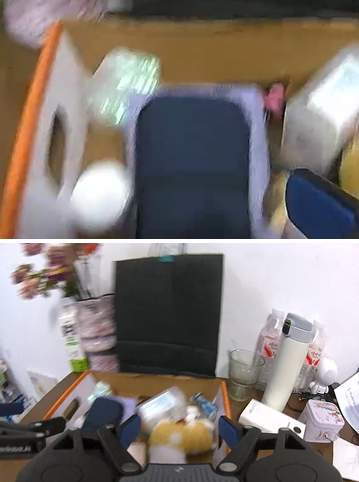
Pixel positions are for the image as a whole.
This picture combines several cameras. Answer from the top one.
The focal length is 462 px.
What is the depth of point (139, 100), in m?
0.317
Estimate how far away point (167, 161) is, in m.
0.273
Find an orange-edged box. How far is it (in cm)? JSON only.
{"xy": [22, 141], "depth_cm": 25.3}
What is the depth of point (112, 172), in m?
0.285
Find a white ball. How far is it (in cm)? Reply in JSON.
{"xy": [100, 196], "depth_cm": 27.5}
